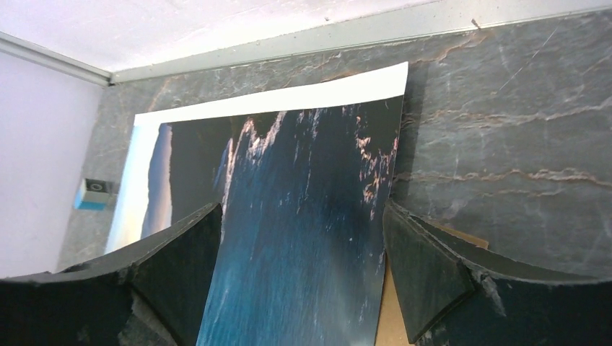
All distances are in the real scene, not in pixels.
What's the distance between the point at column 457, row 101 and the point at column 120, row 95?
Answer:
My estimate is 53.8 cm.
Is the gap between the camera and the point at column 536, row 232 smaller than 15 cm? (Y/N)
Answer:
Y
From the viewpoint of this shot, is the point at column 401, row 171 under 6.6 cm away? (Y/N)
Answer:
N
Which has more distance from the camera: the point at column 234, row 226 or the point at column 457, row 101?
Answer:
The point at column 234, row 226 lies farther out.
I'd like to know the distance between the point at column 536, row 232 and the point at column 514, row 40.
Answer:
Looks like 8.2 cm.
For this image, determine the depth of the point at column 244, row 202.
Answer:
Depth: 23.5 cm.
